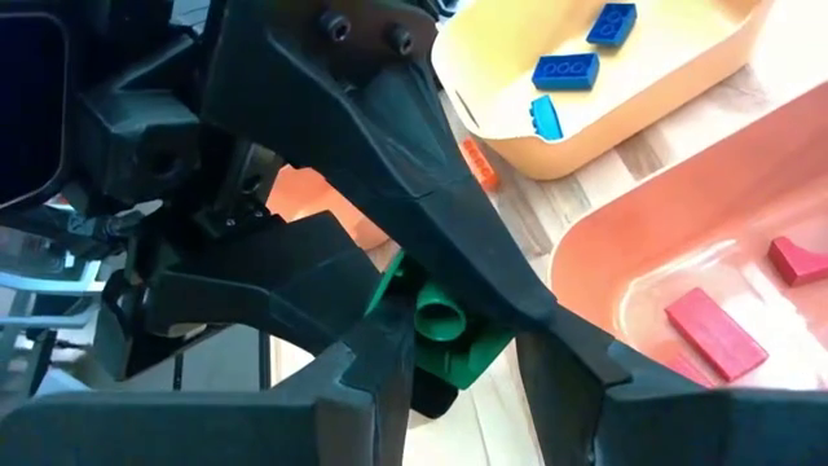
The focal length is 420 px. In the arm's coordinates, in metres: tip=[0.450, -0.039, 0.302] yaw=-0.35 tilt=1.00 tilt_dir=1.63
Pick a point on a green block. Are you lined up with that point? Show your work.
Green block: pixel (461, 342)
Spot straight below the gripper: (458, 308)
Gap right in the image ≈ -0.001 m
Gap up in the image ≈ -0.008 m
Image right, in the arm's axes = (cos(yaw), sin(yaw)) = (cos(-0.35), sin(-0.35)) = (0.939, -0.343)
Image up, in the arm's axes = (-sin(yaw), cos(yaw)) = (0.343, 0.939)
Move = gap right * image right + gap up * image up = -0.001 * (0.939, -0.343) + (-0.008) * (0.343, 0.939) = (-0.004, -0.007) m
New position = tip + move = (0.450, -0.039) + (-0.004, -0.007) = (0.446, -0.046) m
Distance to move = sqrt((-0.004)^2 + (-0.007)^2) = 0.008 m
Lined up (within 0.02 m)? 0.008 < 0.02, so yes
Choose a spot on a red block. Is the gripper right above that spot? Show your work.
Red block: pixel (703, 322)
Spot straight below the gripper: (458, 308)
Gap right in the image ≈ 0.068 m
Gap up in the image ≈ 0.057 m (measured parallel to the ground, though from here the point appears below the landing spot)
Image right, in the arm's axes = (cos(yaw), sin(yaw)) = (cos(-0.35), sin(-0.35)) = (0.939, -0.343)
Image up, in the arm's axes = (-sin(yaw), cos(yaw)) = (0.343, 0.939)
Move = gap right * image right + gap up * image up = 0.068 * (0.939, -0.343) + 0.057 * (0.343, 0.939) = (0.083, 0.030) m
New position = tip + move = (0.450, -0.039) + (0.083, 0.030) = (0.533, -0.009) m
Distance to move = sqrt(0.083^2 + 0.030^2) = 0.088 m
Lined up (within 0.02 m)? 0.088 >= 0.02, so no
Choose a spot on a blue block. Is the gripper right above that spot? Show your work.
Blue block: pixel (564, 71)
Spot straight below the gripper: (458, 308)
Gap right in the image ≈ 0.022 m
Gap up in the image ≈ 0.337 m
Image right, in the arm's axes = (cos(yaw), sin(yaw)) = (cos(-0.35), sin(-0.35)) = (0.939, -0.343)
Image up, in the arm's axes = (-sin(yaw), cos(yaw)) = (0.343, 0.939)
Move = gap right * image right + gap up * image up = 0.022 * (0.939, -0.343) + 0.337 * (0.343, 0.939) = (0.136, 0.309) m
New position = tip + move = (0.450, -0.039) + (0.136, 0.309) = (0.586, 0.270) m
Distance to move = sqrt(0.136^2 + 0.309^2) = 0.338 m
Lined up (within 0.02 m)? 0.338 >= 0.02, so no
